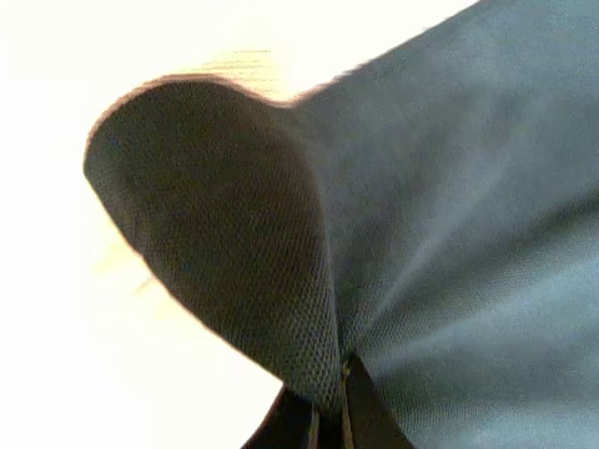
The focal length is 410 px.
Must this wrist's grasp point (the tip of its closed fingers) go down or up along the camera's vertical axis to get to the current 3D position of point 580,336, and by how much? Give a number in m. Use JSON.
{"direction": "down", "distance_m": 0.027}

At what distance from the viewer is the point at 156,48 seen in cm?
17.8

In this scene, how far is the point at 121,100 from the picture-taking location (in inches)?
7.24

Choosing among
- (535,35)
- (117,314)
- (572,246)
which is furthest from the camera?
(117,314)

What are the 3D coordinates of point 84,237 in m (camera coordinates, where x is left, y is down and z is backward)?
(0.103, 0.006, -0.202)

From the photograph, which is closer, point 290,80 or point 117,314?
point 290,80

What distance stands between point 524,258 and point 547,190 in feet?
0.116

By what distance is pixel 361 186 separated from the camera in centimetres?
18.3

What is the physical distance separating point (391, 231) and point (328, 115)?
60mm

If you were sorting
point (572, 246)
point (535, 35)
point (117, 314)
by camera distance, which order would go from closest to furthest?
point (535, 35) < point (572, 246) < point (117, 314)

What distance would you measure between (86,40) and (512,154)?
7.68 inches

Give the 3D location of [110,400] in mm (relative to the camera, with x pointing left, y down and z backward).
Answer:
(102, 96, -227)

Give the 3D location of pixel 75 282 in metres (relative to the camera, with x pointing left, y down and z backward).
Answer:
(0.110, 0.029, -0.209)

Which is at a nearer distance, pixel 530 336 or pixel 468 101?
pixel 468 101

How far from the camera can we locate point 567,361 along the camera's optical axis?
21.0cm

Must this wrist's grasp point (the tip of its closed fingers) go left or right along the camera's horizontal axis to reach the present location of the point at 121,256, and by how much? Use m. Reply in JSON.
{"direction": "left", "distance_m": 0.093}

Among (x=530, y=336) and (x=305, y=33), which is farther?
(x=530, y=336)

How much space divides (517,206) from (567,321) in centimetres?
7.2

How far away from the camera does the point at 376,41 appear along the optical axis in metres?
0.172

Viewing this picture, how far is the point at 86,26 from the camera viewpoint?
17.7 cm

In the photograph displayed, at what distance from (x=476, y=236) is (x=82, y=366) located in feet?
0.701

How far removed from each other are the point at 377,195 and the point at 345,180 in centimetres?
1.6

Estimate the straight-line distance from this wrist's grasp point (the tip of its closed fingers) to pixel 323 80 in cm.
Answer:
12.7

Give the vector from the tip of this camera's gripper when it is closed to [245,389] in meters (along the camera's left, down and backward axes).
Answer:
(0.036, 0.055, -0.126)

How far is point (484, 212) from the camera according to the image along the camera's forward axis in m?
0.189

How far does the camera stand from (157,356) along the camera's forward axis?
0.715 feet

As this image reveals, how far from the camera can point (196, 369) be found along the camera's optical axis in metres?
0.219
